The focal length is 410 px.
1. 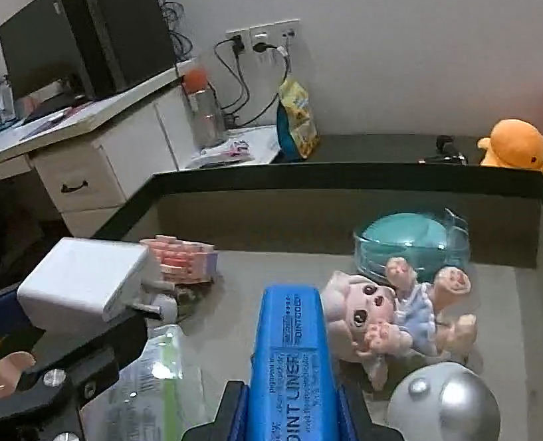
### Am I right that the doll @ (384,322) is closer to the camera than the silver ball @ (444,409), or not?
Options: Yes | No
No

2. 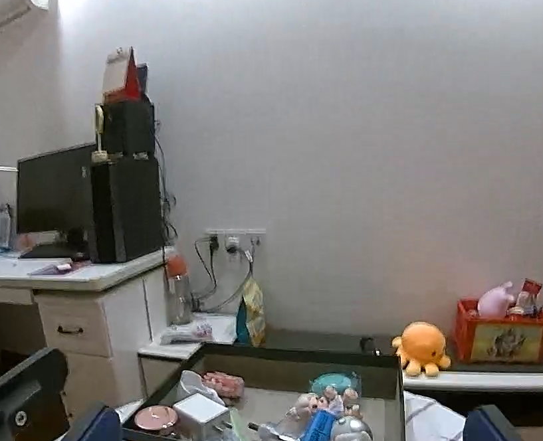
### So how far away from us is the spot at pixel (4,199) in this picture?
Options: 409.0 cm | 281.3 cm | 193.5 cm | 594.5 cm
193.5 cm

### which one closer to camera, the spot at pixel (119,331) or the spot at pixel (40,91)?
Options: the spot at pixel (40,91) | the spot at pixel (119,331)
the spot at pixel (119,331)

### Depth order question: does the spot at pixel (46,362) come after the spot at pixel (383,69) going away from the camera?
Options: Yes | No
No

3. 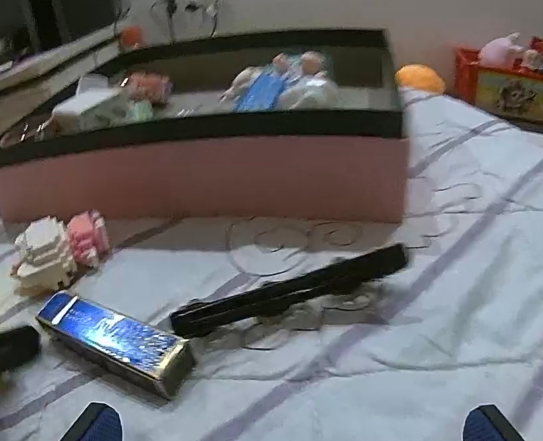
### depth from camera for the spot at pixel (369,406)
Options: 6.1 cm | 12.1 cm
12.1 cm

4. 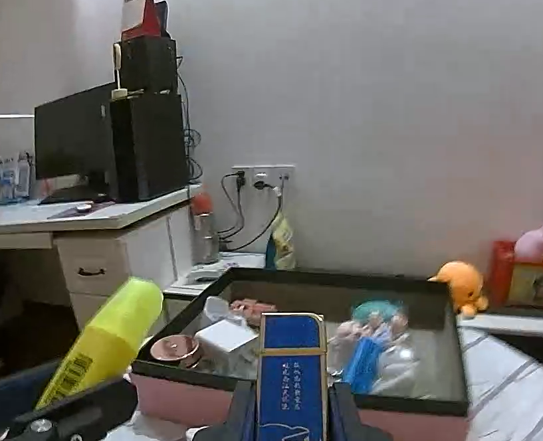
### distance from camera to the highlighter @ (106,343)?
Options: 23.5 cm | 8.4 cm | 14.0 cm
14.0 cm

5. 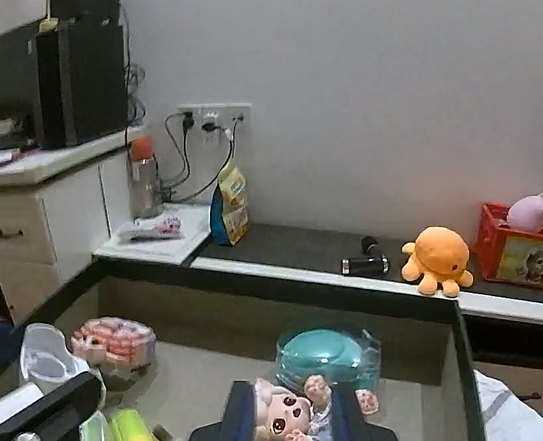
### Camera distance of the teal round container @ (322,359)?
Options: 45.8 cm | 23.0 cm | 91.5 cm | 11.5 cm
23.0 cm

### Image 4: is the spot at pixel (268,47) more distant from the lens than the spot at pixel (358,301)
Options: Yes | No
Yes

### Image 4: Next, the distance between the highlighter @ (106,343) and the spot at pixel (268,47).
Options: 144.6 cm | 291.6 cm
144.6 cm

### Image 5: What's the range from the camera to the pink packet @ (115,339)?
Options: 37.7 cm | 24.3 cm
24.3 cm

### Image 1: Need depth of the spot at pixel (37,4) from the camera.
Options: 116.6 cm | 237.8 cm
116.6 cm

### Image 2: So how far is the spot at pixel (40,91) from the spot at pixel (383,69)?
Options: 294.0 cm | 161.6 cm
161.6 cm

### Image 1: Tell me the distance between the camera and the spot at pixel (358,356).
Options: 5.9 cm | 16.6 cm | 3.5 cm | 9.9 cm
16.6 cm

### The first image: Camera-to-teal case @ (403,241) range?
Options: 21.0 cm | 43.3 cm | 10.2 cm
21.0 cm

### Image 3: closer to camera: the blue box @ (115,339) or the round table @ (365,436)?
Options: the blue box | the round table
the round table

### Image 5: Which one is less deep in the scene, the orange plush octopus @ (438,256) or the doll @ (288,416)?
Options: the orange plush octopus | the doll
the doll

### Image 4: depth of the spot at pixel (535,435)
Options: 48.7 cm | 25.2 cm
25.2 cm

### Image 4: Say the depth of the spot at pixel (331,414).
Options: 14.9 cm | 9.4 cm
9.4 cm

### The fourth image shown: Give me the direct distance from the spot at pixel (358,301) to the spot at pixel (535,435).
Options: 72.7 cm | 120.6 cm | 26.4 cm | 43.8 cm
26.4 cm

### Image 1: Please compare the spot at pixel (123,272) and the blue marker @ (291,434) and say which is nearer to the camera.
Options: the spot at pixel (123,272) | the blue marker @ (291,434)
the blue marker @ (291,434)

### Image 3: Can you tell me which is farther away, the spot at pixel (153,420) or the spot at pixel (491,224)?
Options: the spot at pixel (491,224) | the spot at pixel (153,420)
the spot at pixel (491,224)

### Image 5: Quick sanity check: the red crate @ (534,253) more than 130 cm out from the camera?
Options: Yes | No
No

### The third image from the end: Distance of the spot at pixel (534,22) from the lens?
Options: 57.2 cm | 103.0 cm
103.0 cm

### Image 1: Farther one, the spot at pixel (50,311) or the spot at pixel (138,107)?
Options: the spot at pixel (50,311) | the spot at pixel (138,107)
the spot at pixel (138,107)

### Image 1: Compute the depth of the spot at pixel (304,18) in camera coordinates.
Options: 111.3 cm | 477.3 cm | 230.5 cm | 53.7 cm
111.3 cm

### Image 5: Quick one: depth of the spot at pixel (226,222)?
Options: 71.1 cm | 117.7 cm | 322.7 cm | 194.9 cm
117.7 cm

